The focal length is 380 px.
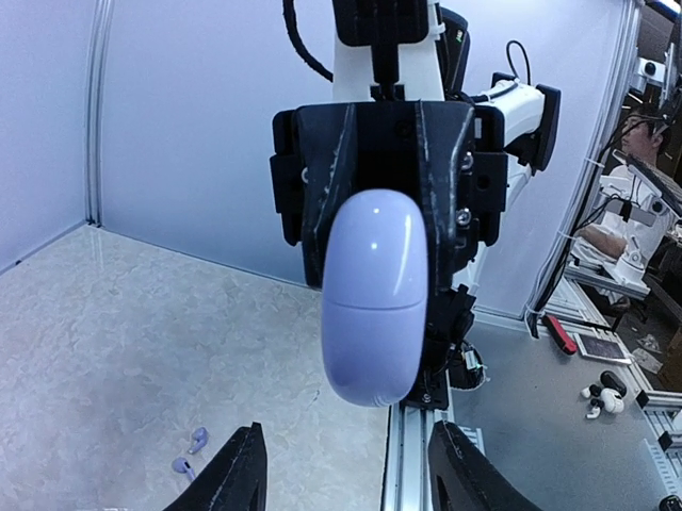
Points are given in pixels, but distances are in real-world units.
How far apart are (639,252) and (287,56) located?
1249mm

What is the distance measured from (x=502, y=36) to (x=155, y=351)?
736mm

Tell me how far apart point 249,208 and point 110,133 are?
0.379 m

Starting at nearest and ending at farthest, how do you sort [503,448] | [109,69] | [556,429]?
[503,448], [556,429], [109,69]

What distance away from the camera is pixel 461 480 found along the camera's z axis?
6.9 cm

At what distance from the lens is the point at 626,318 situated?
2.697 meters

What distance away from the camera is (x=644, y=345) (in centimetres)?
233.3

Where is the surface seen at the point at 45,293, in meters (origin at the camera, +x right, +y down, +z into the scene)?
(-0.497, 0.062, 0.491)

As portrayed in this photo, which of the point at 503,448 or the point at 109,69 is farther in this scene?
the point at 109,69

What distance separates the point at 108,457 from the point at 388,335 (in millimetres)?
401

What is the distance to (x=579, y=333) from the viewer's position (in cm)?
71.0

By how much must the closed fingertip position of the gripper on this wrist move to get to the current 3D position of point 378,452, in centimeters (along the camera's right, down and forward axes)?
(4.1, 18.1, 30.6)

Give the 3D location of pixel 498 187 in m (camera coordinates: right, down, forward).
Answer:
(0.066, -0.029, 0.150)

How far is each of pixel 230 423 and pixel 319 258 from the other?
0.384 meters

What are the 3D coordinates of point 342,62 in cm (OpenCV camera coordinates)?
(0.0, -8.5, 15.1)

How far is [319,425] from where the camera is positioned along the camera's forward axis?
1.384ft

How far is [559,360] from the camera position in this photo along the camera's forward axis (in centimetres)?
62.5

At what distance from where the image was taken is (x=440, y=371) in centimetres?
52.1

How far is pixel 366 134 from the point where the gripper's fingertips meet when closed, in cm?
10.9

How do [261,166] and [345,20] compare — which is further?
[261,166]

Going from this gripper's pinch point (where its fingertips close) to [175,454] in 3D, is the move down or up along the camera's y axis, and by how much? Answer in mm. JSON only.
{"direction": "down", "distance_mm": 161}

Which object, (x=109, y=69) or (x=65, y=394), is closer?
(x=65, y=394)

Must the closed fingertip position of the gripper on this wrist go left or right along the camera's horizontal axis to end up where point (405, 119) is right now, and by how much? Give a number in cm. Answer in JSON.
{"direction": "right", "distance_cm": 2.3}

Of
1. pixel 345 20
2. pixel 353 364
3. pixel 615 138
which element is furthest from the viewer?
pixel 615 138

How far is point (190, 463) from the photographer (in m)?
0.332

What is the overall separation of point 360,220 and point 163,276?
2.099ft

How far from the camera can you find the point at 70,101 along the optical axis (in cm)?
60.0
